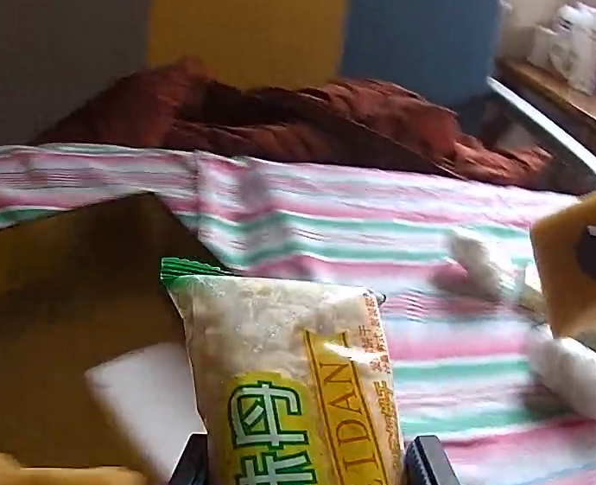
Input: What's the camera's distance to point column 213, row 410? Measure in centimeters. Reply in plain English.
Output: The depth of point column 213, row 410 is 10.3 centimeters.
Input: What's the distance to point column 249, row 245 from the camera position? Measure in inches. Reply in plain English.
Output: Point column 249, row 245 has a depth from the camera of 17.9 inches.
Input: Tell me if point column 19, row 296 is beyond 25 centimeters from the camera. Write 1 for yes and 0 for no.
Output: 1
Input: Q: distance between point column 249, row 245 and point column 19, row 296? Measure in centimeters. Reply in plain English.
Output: The segment joining point column 249, row 245 and point column 19, row 296 has a length of 19.6 centimeters.
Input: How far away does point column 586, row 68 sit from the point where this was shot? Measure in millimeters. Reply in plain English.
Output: Point column 586, row 68 appears at a camera distance of 1299 millimeters.
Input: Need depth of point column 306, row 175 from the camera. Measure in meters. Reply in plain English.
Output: From the lens, point column 306, row 175 is about 0.569 meters away.
